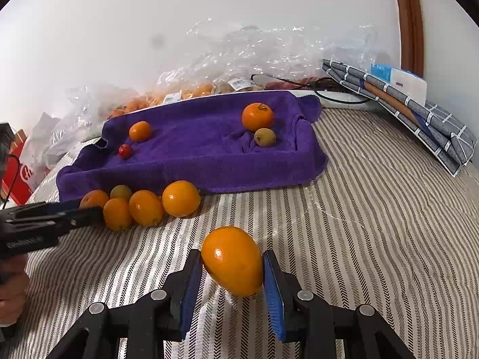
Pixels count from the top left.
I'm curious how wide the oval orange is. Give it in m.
0.030 meters
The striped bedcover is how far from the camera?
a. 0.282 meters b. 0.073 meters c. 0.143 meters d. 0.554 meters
c
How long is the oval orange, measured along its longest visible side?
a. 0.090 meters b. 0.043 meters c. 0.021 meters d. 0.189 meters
b
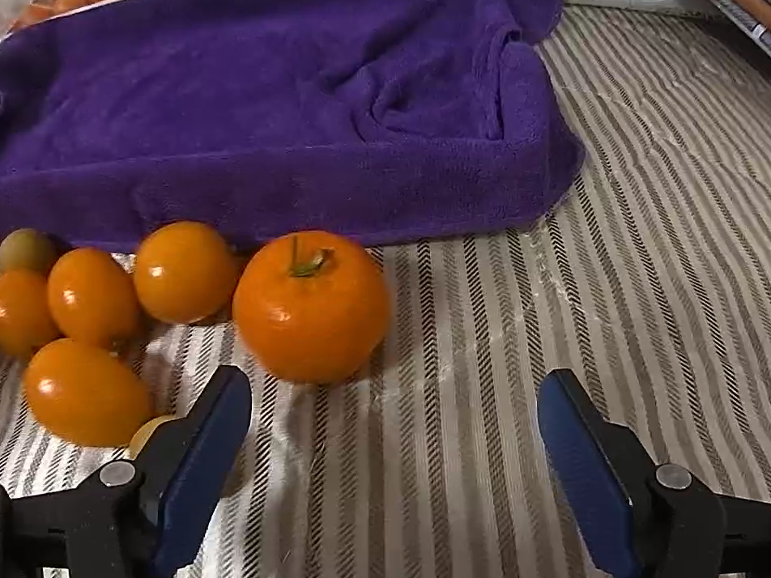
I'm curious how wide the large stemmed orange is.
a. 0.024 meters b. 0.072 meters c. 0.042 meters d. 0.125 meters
c
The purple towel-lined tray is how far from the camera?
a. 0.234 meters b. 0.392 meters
a
